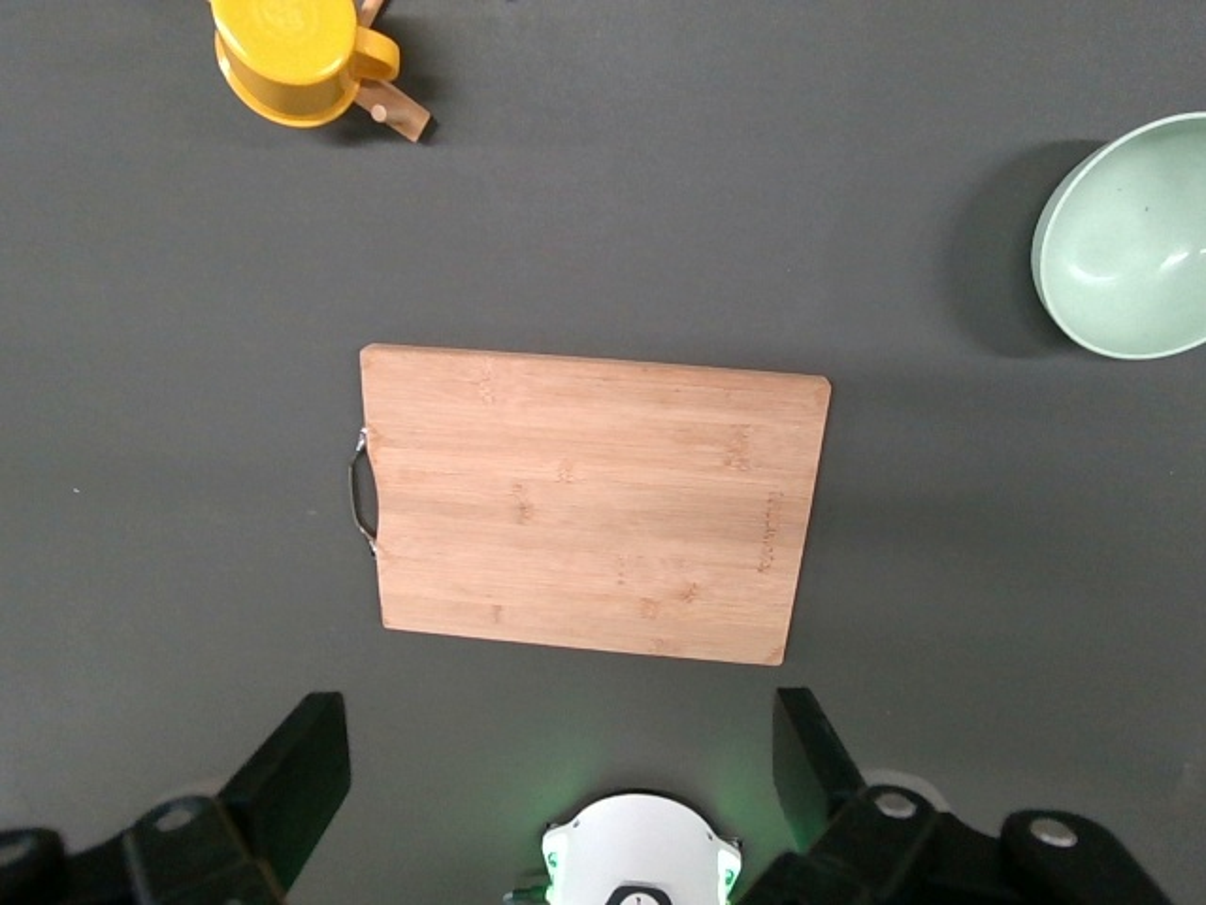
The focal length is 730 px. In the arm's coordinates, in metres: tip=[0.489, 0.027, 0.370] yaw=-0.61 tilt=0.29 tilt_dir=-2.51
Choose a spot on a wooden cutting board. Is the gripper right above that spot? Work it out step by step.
Wooden cutting board: pixel (592, 504)
Spot straight below the gripper: (643, 362)
Gap right in the picture ≈ -0.038 m
Gap up in the picture ≈ -0.107 m
Picture right, in the arm's axes = (cos(yaw), sin(yaw)) = (cos(-0.61), sin(-0.61)) = (0.820, -0.573)
Picture up, in the arm's axes = (-sin(yaw), cos(yaw)) = (0.573, 0.820)
Move = gap right × picture right + gap up × picture up = -0.038 × (0.820, -0.573) + (-0.107) × (0.573, 0.820) = (-0.092, -0.066) m
New position = tip + move = (0.489, 0.027) + (-0.092, -0.066) = (0.397, -0.039) m
Distance to move = √((-0.092)² + (-0.066)²) = 0.113 m
Lined up (within 0.02 m)? 0.113 ≥ 0.02, so no
